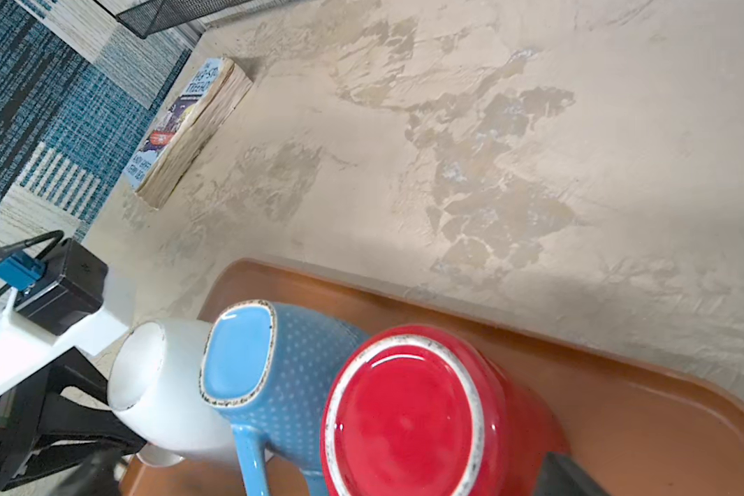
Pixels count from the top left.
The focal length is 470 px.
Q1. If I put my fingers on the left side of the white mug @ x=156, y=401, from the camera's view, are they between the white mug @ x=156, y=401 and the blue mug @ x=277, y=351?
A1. no

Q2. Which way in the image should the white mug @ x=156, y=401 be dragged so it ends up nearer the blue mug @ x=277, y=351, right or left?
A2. right

